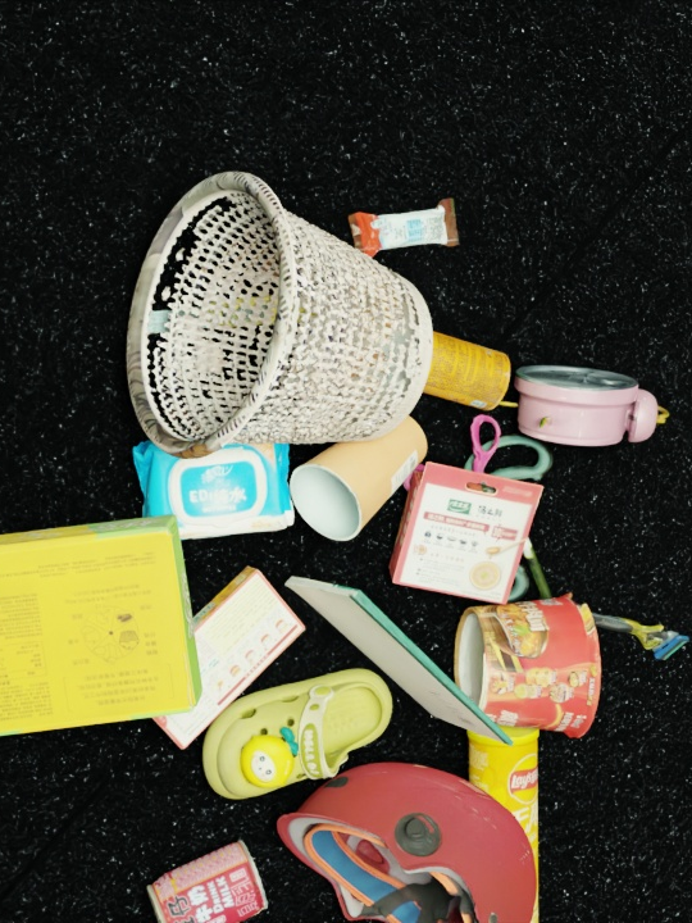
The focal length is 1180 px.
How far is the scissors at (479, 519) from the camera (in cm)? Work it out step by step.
Edge pixels: (507, 436), (479, 601)
True size across the line of sight ≈ 16.5 cm
Size in pixels = sqrt((507 - 479)^2 + (601 - 436)^2) = 167 px
Depth = focal length * true size / size in pixels = 1180 * 16.5 / 167 = 116.6 cm
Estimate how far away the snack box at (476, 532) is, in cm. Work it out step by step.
Edge pixels: (401, 520), (524, 546)
True size across the line of sight ≈ 11.8 cm
Size in pixels = sqrt((524 - 401)^2 + (546 - 520)^2) = 126 px
Depth = focal length * true size / size in pixels = 1180 * 11.8 / 126 = 110.5 cm
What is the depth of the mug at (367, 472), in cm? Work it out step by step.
Edge pixels: (300, 517), (426, 436)
True size across the line of sight ≈ 13.5 cm
Size in pixels = sqrt((426 - 300)^2 + (517 - 436)^2) = 150 px
Depth = focal length * true size / size in pixels = 1180 * 13.5 / 150 = 106.2 cm
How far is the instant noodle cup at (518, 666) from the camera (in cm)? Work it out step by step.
Edge pixels: (454, 666), (601, 666)
True size across the line of sight ≈ 14.1 cm
Size in pixels = 601 - 454 = 147 px
Depth = focal length * true size / size in pixels = 1180 * 14.1 / 147 = 113.2 cm
